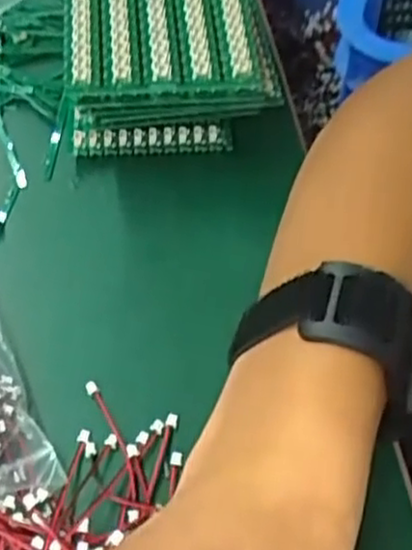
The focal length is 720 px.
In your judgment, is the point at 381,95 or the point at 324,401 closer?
the point at 324,401

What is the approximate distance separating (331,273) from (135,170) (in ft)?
0.479

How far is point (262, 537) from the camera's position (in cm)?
19.6

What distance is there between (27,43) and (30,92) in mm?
39

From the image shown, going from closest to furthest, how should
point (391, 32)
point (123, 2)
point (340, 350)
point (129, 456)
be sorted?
point (340, 350) → point (129, 456) → point (123, 2) → point (391, 32)

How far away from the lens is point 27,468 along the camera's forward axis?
27.8 cm

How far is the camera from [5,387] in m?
0.292

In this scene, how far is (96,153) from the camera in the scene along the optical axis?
1.171 ft

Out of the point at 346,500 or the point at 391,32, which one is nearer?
the point at 346,500

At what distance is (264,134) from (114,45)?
91mm

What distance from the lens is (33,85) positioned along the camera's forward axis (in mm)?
378

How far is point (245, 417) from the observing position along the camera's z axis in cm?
22.9

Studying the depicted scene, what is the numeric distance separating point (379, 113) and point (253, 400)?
0.177 metres

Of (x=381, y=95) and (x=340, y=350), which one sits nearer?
(x=340, y=350)

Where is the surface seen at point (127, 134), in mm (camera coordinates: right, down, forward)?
(-39, -70, 353)

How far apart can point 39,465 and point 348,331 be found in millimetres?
130

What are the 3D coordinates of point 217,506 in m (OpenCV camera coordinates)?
(0.003, 0.062, 0.206)

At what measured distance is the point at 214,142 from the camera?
360 millimetres

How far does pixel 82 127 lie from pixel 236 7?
9.6cm

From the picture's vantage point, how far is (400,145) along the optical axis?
351mm

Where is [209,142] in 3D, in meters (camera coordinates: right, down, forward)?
(0.002, -0.067, 0.359)

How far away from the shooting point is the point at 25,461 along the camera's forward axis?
279 millimetres

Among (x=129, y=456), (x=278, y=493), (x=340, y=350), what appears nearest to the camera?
(x=278, y=493)
